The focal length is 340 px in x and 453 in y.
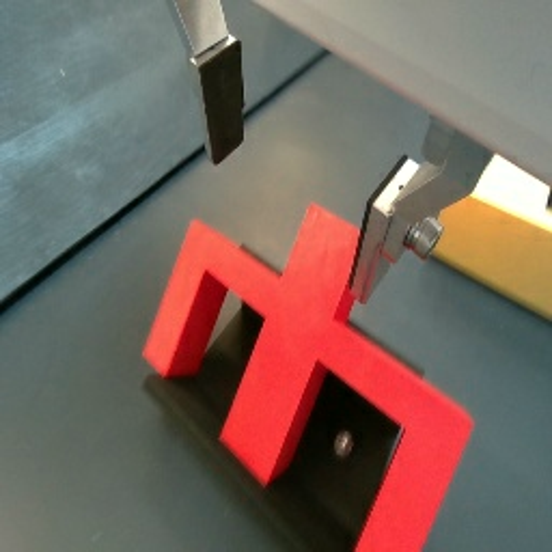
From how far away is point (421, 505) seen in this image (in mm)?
131

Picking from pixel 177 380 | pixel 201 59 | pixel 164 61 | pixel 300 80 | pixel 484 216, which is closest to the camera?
pixel 201 59

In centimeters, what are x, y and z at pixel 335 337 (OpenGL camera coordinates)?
(3.0, -2.1, -15.3)

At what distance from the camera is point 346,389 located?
20.8cm

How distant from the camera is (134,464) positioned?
7.68 inches

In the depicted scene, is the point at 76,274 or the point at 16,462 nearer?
the point at 16,462

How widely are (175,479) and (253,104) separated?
325 mm

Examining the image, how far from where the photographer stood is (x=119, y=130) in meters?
0.31

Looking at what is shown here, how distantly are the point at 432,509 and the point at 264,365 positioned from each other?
0.273 feet

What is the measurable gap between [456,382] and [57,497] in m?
0.25

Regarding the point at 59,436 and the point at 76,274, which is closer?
the point at 59,436

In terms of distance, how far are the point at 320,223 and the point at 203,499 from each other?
0.13m

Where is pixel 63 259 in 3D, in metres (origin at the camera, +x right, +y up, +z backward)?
(-0.176, 0.010, -0.285)

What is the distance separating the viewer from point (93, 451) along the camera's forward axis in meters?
0.20

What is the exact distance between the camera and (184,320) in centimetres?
18.9

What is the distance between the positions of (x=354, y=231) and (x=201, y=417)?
106 mm

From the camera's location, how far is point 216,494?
185 millimetres

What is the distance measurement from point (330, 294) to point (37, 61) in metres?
0.30

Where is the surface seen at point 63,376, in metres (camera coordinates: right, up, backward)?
(-0.140, -0.051, -0.227)

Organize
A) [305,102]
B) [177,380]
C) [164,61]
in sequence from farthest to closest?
[305,102] → [164,61] → [177,380]

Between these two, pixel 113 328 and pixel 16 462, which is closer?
pixel 16 462

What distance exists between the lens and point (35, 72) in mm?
286

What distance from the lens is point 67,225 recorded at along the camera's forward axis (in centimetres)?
28.0
